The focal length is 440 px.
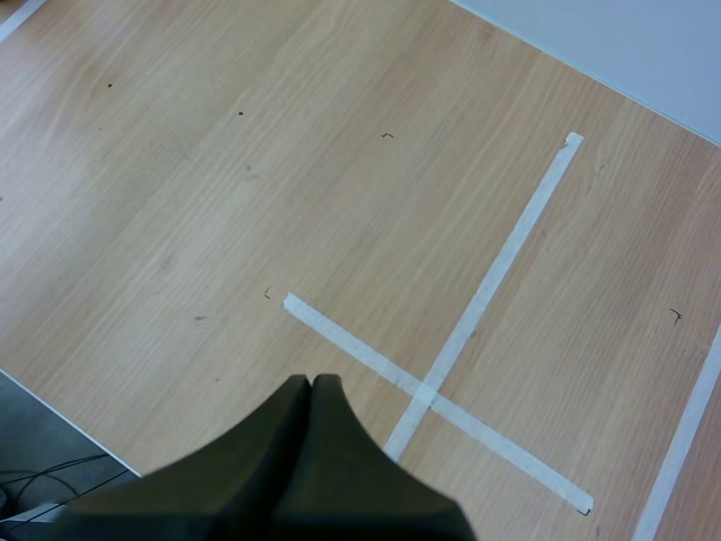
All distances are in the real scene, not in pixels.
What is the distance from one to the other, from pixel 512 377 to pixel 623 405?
0.080m

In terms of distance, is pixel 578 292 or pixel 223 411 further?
pixel 578 292

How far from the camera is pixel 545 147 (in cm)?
35.1

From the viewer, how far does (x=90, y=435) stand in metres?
0.283

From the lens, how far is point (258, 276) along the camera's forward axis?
315 millimetres

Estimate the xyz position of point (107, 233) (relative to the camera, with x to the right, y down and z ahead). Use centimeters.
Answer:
(-19.0, -3.0, 31.9)

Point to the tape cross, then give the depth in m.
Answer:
[425,392], 0.298 m

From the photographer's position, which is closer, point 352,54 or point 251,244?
point 251,244

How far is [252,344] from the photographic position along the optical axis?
0.992 feet

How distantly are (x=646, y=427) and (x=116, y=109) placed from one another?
460mm

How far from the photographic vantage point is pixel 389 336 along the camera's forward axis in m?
0.307

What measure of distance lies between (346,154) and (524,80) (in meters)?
0.167

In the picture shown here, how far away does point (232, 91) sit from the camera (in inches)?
13.89

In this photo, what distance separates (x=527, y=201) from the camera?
0.338 metres

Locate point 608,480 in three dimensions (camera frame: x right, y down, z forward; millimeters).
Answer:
(162, 138, 288)

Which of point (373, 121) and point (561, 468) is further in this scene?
point (373, 121)

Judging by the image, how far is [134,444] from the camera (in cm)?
28.2

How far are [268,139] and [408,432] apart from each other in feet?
0.795
